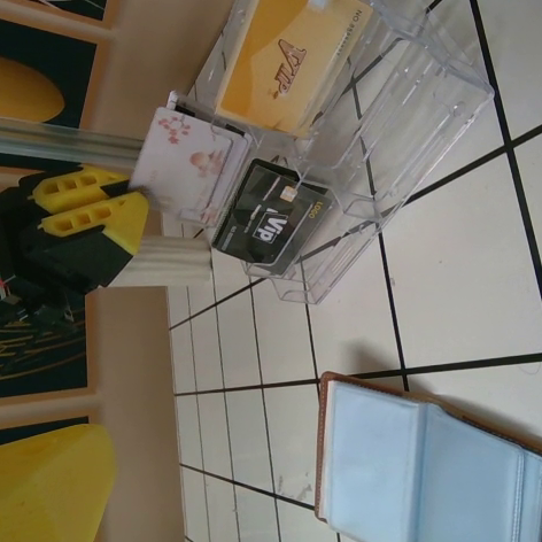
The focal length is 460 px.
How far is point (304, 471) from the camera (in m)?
0.38
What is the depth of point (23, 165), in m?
0.71
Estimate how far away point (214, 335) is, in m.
0.54
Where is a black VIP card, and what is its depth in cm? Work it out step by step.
Location: (273, 215)
Opposite edges: (232, 198), (308, 237)
Apparent span = √((308 − 232)² + (237 − 198)²) = 85 px
Actual span ≈ 5.8 cm
Distance = focal length × actual span / apparent span = 460 × 5.8 / 85 = 31.4 cm
